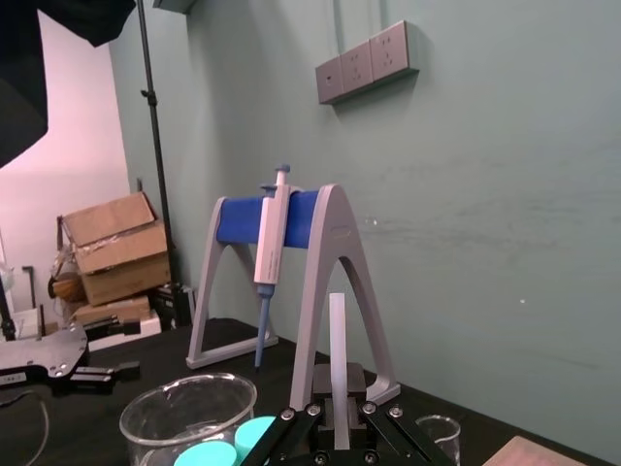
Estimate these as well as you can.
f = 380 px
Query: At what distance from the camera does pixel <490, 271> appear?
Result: It's roughly 0.678 m from the lens.
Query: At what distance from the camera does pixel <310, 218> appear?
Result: It's roughly 0.444 m from the lens.
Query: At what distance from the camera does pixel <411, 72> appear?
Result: It's roughly 0.736 m from the lens.
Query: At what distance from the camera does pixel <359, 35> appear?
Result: It's roughly 0.832 m from the lens.
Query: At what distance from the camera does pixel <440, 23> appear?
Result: It's roughly 0.686 m from the lens.
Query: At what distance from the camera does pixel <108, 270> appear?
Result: It's roughly 1.754 m from the lens.
